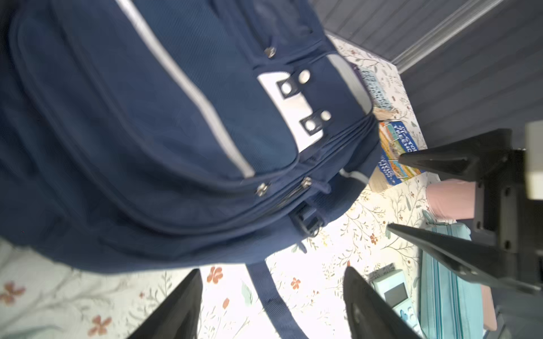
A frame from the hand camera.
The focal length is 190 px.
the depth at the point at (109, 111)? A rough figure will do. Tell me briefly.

13 cm, roughly.

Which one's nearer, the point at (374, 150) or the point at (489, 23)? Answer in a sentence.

Pretty sure it's the point at (374, 150).

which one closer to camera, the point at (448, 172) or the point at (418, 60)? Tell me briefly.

Should be the point at (448, 172).

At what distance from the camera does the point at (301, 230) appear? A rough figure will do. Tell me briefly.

Close to 21 cm.

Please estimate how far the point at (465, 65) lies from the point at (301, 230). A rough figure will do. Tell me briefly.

Approximately 70 cm.

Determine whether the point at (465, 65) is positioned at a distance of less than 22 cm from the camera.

no

